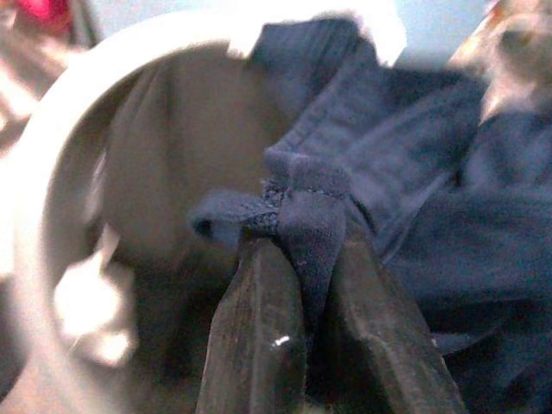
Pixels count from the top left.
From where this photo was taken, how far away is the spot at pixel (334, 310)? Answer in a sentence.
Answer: The camera depth at the spot at pixel (334, 310) is 6.1 cm.
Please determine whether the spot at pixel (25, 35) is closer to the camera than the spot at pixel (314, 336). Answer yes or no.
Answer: no
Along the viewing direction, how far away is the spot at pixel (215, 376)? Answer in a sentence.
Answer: The spot at pixel (215, 376) sits 5.1 cm from the camera.
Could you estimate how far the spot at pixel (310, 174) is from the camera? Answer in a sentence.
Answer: The camera is separated from the spot at pixel (310, 174) by 6.6 cm.
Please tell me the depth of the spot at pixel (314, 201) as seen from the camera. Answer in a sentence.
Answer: The spot at pixel (314, 201) appears at a camera distance of 6.5 cm.
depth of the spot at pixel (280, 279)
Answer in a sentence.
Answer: The estimated depth of the spot at pixel (280, 279) from the camera is 5.6 cm.
